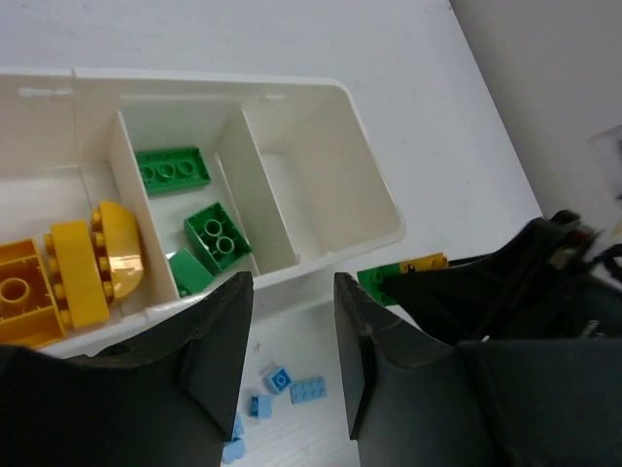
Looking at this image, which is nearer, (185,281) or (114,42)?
(185,281)

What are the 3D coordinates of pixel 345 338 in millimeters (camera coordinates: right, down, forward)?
(9, 28, 106)

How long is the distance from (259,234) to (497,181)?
44.1cm

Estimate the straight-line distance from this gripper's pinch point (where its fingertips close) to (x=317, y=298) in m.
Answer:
0.198

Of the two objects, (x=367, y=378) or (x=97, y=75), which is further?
(x=97, y=75)

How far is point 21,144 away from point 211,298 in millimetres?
203

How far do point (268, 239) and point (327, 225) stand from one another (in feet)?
0.272

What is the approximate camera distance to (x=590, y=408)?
0.031 m

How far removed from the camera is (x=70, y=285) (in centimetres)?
21.7

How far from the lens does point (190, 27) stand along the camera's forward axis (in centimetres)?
36.8

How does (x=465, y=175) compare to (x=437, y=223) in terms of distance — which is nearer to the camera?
(x=437, y=223)

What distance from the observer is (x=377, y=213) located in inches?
12.16

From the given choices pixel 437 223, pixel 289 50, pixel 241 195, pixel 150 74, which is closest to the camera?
pixel 150 74

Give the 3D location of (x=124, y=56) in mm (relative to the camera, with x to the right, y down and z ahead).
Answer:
(-161, -155, 321)

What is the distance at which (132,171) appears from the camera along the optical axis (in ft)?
0.762

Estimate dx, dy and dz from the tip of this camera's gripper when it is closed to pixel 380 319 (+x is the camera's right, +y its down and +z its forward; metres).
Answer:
(0.023, 0.004, -0.055)

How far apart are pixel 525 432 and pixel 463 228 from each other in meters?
0.501

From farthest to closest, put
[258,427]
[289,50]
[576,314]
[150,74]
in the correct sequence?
[289,50] → [258,427] → [150,74] → [576,314]

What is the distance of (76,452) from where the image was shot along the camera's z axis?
4.2cm

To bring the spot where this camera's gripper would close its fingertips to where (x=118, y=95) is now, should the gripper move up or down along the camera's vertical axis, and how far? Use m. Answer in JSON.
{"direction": "up", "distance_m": 0.101}

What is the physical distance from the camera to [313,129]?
1.121 feet

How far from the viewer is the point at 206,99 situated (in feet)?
0.851

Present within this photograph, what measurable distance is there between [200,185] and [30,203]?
0.374 feet

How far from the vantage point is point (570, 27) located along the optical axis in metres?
0.602

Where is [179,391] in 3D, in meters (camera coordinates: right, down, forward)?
(-0.023, 0.026, 0.064)

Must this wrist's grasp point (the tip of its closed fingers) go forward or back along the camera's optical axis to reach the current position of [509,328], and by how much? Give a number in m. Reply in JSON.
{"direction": "forward", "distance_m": 0.061}

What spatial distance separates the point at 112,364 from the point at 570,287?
0.204 metres
